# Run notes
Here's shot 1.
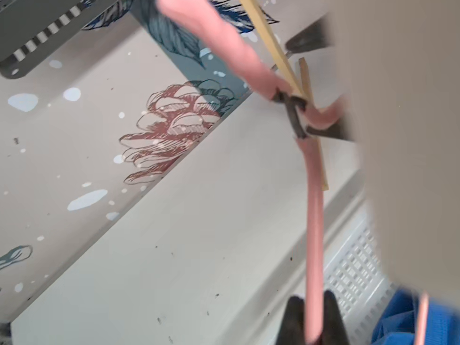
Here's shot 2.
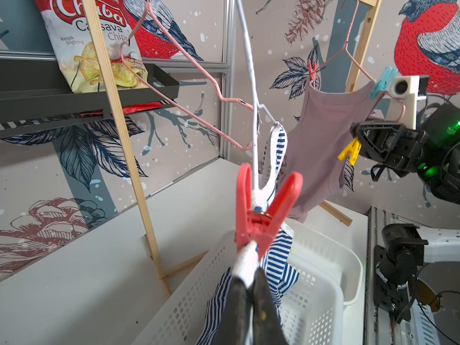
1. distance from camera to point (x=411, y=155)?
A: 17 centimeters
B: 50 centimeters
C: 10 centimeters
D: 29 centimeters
D: 29 centimeters
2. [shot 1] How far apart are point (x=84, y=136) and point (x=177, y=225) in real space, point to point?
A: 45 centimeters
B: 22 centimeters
B: 22 centimeters
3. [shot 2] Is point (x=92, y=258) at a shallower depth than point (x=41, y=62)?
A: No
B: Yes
A: No
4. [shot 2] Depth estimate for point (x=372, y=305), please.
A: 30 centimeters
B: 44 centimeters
B: 44 centimeters
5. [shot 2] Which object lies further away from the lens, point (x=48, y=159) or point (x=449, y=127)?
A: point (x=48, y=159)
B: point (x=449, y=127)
A: point (x=48, y=159)
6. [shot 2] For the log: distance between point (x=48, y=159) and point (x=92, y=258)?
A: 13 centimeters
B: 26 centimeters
B: 26 centimeters
